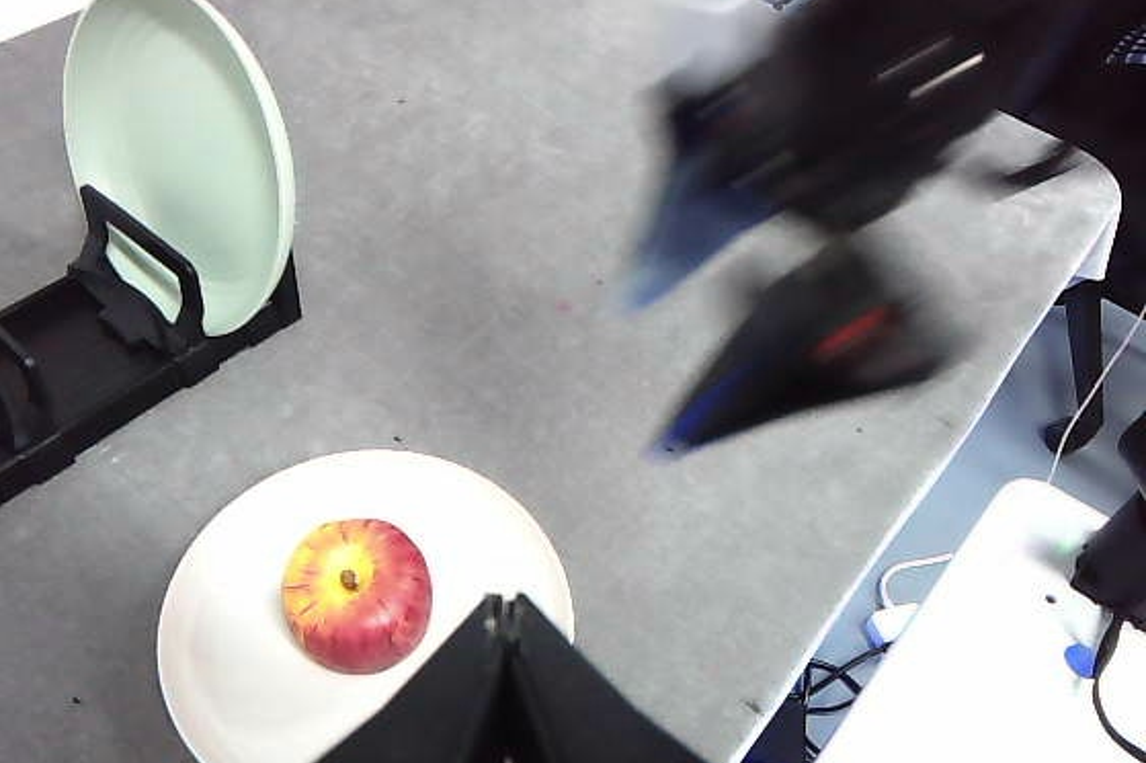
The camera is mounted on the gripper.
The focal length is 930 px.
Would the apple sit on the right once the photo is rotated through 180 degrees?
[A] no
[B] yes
[B] yes
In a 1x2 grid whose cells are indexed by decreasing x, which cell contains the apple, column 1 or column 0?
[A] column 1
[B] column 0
[A] column 1
